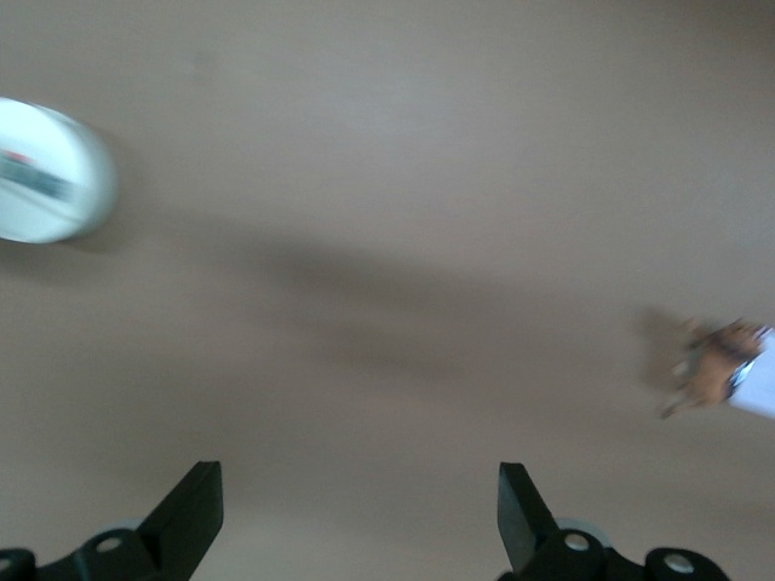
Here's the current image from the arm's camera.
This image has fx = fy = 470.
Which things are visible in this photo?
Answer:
A rounded white object, a small brown object beside something pale, two gripper fingers and a plain surface are visible.
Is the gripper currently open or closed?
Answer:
It is open.
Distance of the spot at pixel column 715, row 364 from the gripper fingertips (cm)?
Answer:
44.0
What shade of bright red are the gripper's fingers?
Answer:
The gripper's fingers are black rather than red.
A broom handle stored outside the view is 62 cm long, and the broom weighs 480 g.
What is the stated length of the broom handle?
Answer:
62 cm
